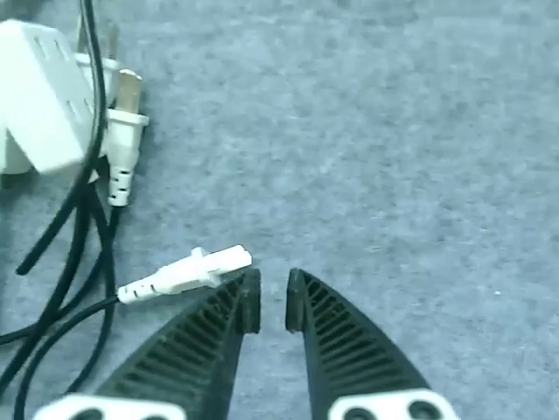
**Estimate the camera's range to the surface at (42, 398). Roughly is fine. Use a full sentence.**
The depth of the surface at (42, 398) is 0.18 metres.

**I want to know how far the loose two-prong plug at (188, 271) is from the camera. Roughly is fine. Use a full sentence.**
The camera's distance to the loose two-prong plug at (188, 271) comes out to 0.16 metres.

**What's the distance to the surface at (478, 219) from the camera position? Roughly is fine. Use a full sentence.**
From where the picture was taken, the surface at (478, 219) is about 0.17 metres away.

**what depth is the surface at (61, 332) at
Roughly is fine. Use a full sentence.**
Seen from the camera, the surface at (61, 332) lies at a depth of 0.17 metres.

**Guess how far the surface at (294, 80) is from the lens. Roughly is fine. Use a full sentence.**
The range from the camera to the surface at (294, 80) is 0.17 metres.

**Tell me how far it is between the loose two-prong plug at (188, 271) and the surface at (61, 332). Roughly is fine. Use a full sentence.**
The straight-line distance between the loose two-prong plug at (188, 271) and the surface at (61, 332) is 0.07 metres.

